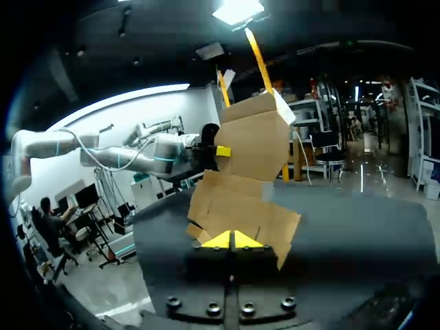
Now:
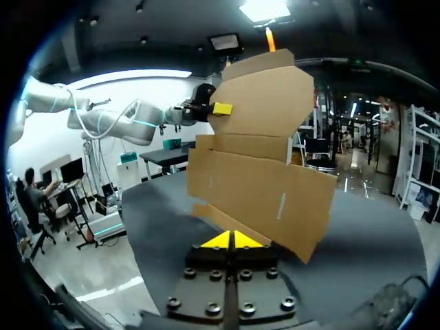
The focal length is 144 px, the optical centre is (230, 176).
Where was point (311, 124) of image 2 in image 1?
[316, 117]
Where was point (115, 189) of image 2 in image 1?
[132, 208]
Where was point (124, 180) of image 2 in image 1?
[140, 198]
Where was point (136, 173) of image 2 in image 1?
[150, 190]
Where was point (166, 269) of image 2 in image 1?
[167, 287]
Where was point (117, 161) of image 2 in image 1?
[130, 180]
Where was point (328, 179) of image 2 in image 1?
[292, 213]
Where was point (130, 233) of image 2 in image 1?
[139, 255]
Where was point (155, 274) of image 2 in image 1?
[157, 291]
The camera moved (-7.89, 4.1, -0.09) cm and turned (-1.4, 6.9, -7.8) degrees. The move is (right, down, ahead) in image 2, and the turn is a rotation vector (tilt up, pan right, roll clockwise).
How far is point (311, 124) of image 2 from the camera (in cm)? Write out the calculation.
Match in image 1: (316, 117)
Lens distortion: too large to triangulate
Depth ≈ 231.0 cm
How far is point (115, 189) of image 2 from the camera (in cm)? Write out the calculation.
Match in image 1: (132, 208)
Lens distortion: too large to triangulate
Depth ≈ 223.0 cm
